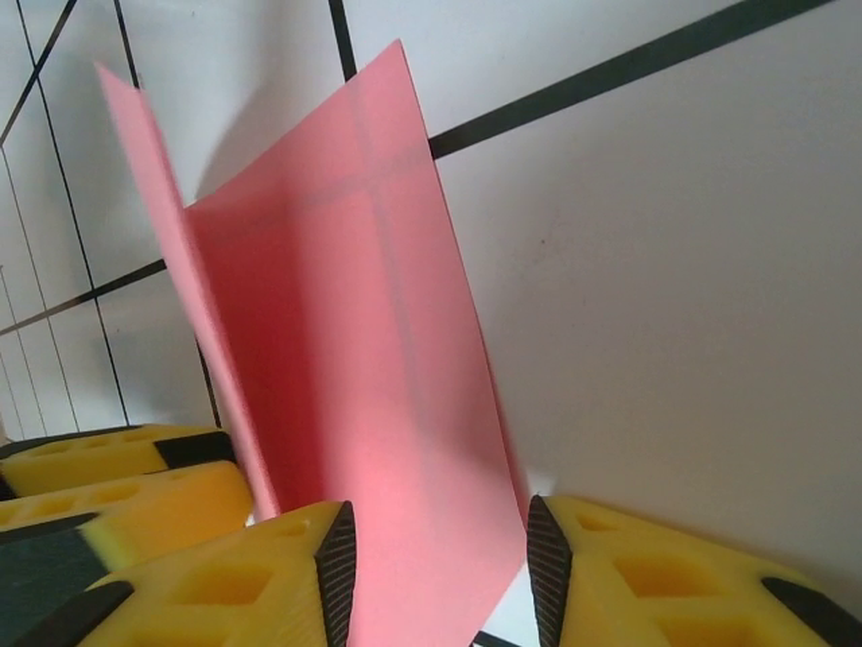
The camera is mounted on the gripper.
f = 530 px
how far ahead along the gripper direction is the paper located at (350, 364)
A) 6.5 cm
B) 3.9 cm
B)
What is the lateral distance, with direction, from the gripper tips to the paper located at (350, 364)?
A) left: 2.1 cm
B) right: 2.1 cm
A)
